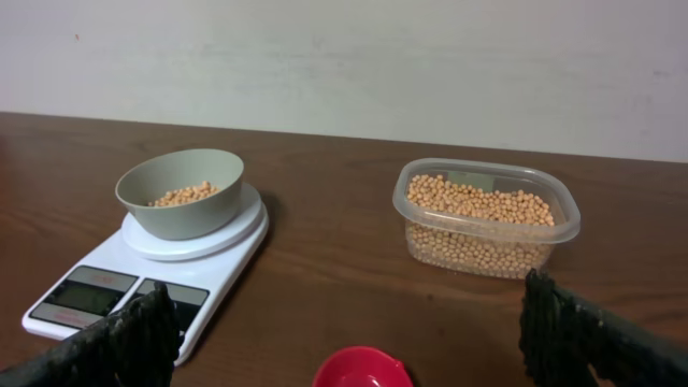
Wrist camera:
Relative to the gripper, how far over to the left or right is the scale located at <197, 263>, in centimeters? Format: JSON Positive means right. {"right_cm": -13.5}
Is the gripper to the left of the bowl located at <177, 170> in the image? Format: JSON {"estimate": false}
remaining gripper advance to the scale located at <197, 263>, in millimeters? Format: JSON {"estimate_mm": 195}
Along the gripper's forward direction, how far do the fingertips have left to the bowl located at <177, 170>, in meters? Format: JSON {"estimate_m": 0.294}
